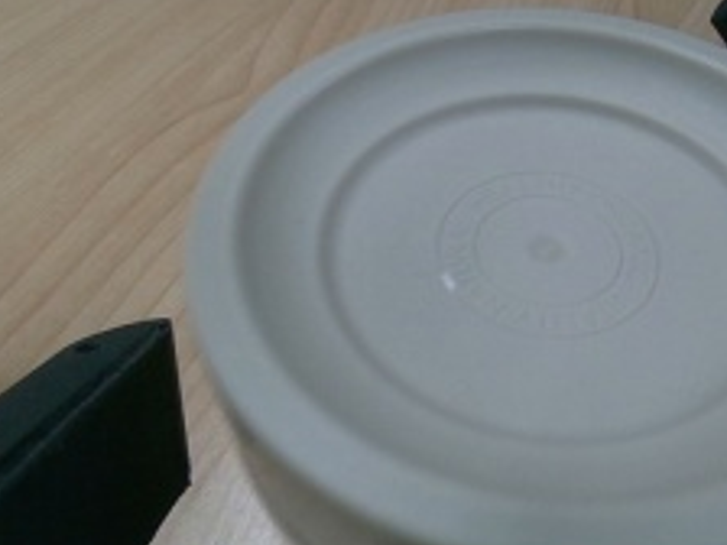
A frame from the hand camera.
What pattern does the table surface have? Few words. Light wood grain
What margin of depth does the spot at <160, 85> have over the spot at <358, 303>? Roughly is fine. That's about 17 cm.
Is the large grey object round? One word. Yes
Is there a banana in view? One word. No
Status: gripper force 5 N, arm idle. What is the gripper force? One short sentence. The gripper force is 5 N.
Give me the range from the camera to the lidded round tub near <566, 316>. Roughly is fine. Its depth is about 7 cm.
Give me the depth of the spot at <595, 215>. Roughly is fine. Roughly 8 cm from the viewpoint.
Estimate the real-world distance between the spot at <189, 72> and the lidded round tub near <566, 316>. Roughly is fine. 21 cm or so.
